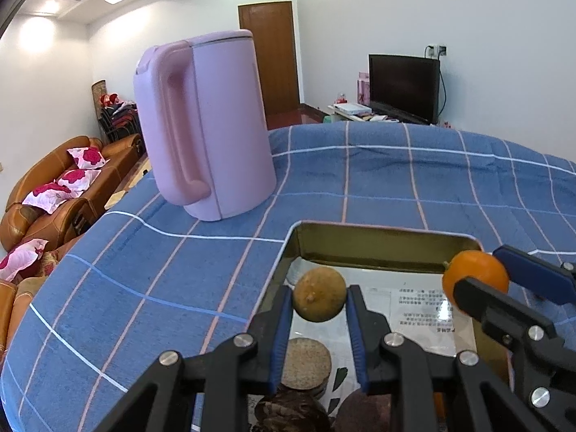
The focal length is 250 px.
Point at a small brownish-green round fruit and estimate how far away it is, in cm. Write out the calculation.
Location: (320, 293)
Edges: (319, 266), (319, 322)
Apparent span = 322 - 266 = 56 px
True span ≈ 2.6 cm
Distance from the camera = focal length · true span / apparent span = 250 · 2.6 / 56 = 11.6 cm
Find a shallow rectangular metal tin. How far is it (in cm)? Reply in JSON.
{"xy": [383, 243], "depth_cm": 19.2}
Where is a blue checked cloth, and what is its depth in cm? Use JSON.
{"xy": [171, 269], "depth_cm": 21.9}
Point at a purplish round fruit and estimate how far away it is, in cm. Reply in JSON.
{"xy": [362, 419], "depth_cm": 8.5}
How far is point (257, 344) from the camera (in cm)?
7.7
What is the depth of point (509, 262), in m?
0.106
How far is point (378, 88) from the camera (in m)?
1.750
